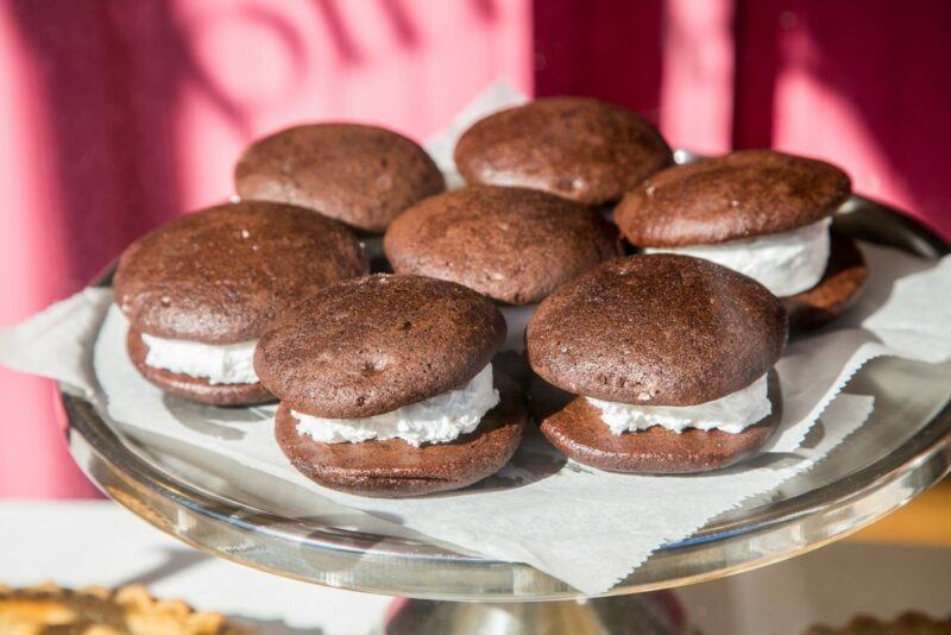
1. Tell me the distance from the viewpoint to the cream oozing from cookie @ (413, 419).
0.568 metres.
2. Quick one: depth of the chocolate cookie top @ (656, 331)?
0.572 metres.
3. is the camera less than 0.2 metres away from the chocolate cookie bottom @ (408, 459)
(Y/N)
N.
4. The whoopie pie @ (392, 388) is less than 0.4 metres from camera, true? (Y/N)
N.
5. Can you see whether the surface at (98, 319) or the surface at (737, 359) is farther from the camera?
The surface at (98, 319).
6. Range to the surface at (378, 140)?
0.738 metres.
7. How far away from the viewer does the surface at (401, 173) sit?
0.724 metres.
